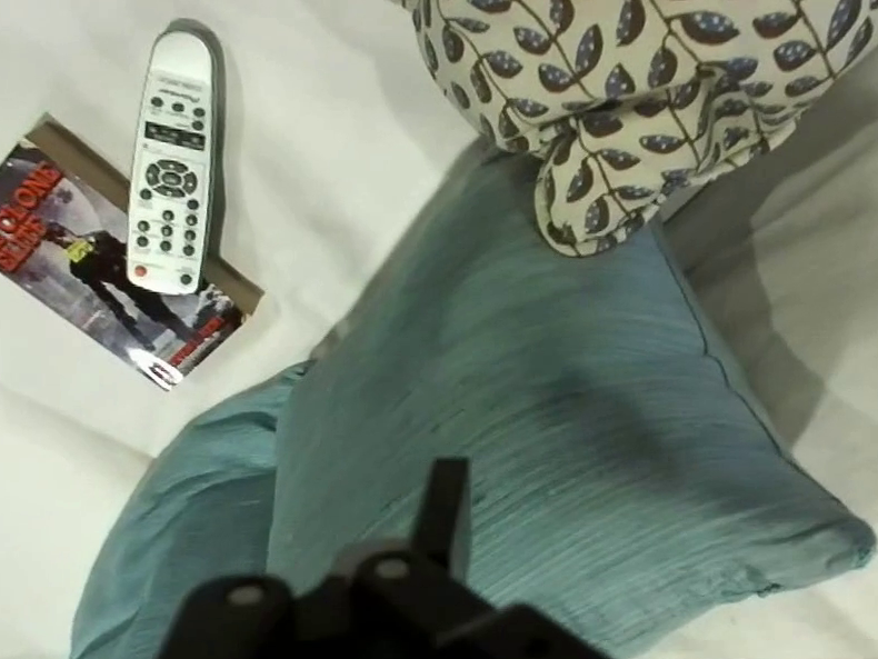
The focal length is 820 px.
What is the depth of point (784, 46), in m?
0.302
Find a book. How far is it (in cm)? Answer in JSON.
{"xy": [43, 223], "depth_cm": 53.7}
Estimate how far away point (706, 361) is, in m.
0.358
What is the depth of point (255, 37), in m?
0.493
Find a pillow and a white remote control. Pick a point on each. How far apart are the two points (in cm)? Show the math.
Pillow: pixel (532, 362), depth ≈ 35.0 cm
White remote control: pixel (182, 101), depth ≈ 49.8 cm
Gap across the image ≈ 27.1 cm
Depth gap = 49.8 − 35.0 = 14.8 cm
Total distance = √(gap across the image² + depth gap²) = √(27.1² + 14.8²) = 30.9 cm
